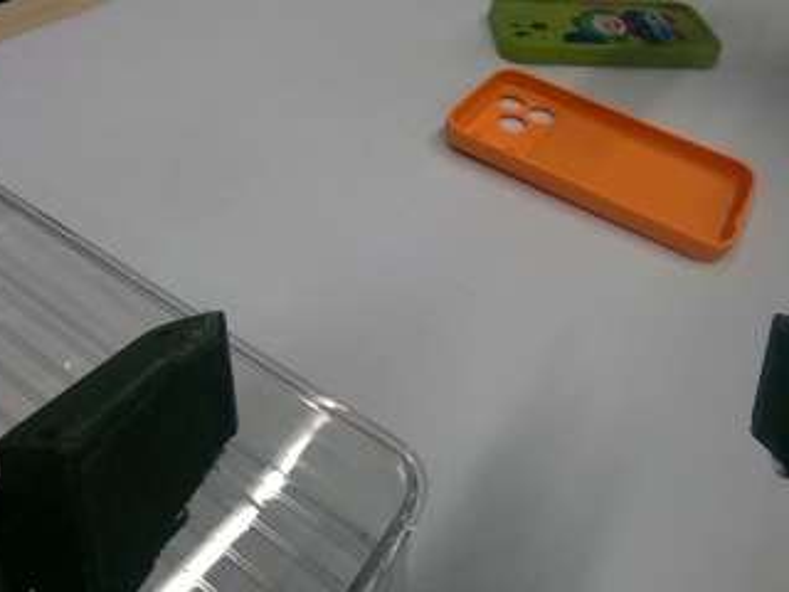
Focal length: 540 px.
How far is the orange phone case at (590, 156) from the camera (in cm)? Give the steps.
Real span: about 15.8 cm
Edge pixels: (462, 101), (745, 222)
Span in pixels = sqrt((745 - 462)^2 + (222 - 101)^2) = 308 px
Depth = focal length * real span / span in pixels = 540 * 15.8 / 308 = 27.7 cm
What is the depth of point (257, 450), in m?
0.174
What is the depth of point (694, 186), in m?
0.277
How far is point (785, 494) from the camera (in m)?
0.180
